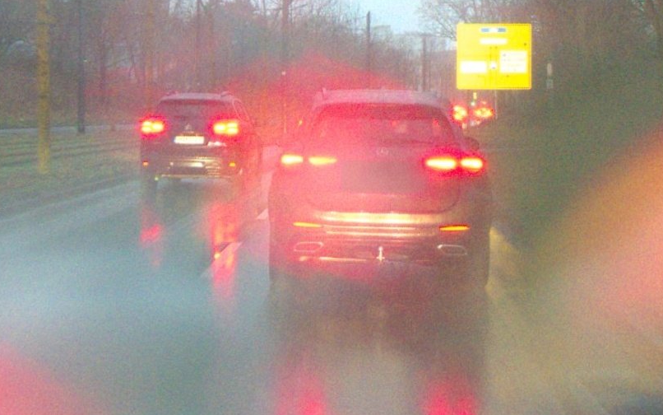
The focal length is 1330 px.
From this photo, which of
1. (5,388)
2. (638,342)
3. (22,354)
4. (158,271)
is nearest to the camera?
(5,388)

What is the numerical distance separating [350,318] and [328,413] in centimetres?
69

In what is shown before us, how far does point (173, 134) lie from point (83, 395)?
15.4 m

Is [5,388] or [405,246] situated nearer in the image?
[5,388]

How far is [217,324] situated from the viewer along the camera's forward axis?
385 inches

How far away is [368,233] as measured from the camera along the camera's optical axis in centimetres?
1011

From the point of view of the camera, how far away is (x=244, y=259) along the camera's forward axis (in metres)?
10.1

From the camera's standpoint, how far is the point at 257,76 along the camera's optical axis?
1010 centimetres

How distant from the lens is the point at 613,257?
11.7 m

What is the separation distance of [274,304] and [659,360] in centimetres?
308

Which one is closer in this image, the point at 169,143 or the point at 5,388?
the point at 5,388

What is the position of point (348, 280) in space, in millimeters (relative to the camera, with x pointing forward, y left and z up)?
(10215, -127, -526)

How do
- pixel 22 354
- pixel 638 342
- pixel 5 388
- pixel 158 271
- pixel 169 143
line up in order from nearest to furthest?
1. pixel 5 388
2. pixel 22 354
3. pixel 638 342
4. pixel 158 271
5. pixel 169 143

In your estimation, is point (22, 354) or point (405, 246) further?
point (405, 246)

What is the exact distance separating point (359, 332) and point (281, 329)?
58cm

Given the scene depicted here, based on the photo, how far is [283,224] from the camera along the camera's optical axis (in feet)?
33.2

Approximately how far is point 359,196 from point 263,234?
0.78m

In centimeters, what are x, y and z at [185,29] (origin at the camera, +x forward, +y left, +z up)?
(2202, 243, 282)

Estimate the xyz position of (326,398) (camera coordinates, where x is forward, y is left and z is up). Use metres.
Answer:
(9.85, 0.03, -1.33)

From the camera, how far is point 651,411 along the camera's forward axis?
7.18m

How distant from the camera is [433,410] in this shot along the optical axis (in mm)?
10087

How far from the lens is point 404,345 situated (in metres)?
10.1

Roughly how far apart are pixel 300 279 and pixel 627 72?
5394cm
